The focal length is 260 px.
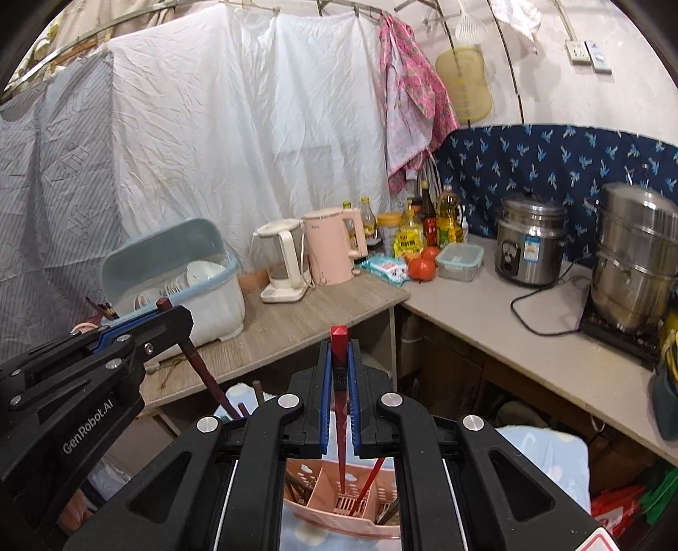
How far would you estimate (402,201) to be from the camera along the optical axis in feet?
3.745

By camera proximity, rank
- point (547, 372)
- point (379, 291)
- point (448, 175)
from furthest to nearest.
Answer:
point (448, 175)
point (379, 291)
point (547, 372)

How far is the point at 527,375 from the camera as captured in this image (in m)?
0.424

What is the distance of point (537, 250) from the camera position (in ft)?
1.968

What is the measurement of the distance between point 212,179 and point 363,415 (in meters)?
0.841

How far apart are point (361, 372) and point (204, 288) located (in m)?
0.550

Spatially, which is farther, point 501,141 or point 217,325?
point 501,141

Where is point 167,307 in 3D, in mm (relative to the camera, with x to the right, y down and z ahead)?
(-99, 13, 127)

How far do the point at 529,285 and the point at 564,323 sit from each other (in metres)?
0.198

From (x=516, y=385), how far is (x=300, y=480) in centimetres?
58.4

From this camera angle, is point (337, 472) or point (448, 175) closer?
point (337, 472)

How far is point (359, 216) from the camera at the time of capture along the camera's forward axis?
2.536 feet

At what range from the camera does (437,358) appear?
0.883 metres

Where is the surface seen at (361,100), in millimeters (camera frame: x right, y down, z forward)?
(83, -749, 877)

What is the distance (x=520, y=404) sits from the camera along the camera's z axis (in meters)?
0.745

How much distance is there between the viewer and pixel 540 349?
45.7 centimetres

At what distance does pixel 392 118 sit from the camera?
94.8cm

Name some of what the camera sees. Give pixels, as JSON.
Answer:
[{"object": "red chopstick", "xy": [341, 428]}]
